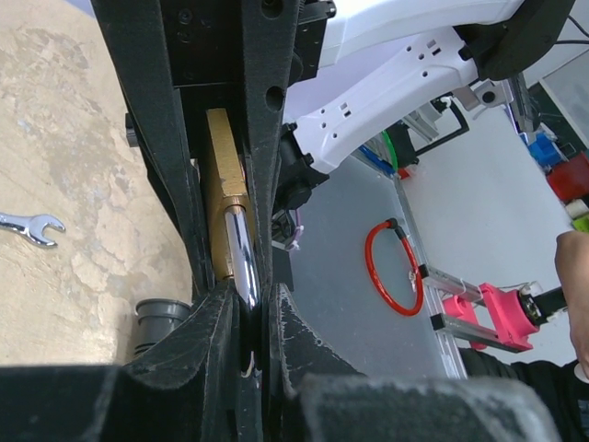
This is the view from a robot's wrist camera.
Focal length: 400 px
Q: Please report the distance between the lens and pixel (404,369). Roughly is fine.
A: The depth is 0.67 m.
Q: From where this photo was taken, how far away is pixel (173,293)? Roughly is fine.
A: About 0.43 m.
Q: For my depth test, please say which of pixel (422,59) and pixel (469,235) is the farther object.
A: Probably pixel (469,235).
Q: camera to pixel (22,83) distance pls
Roughly is fine.
A: That's 0.42 m.
Q: Pixel (86,210) is how far from the camera? Roughly is fine.
A: It's about 0.41 m away.
Q: What's the depth of pixel (161,232) in this frame? Roughly is fine.
A: Approximately 0.46 m.
Q: So how far is pixel (86,210) from pixel (469,235)? Roughly is fine.
A: That's roughly 2.67 m.
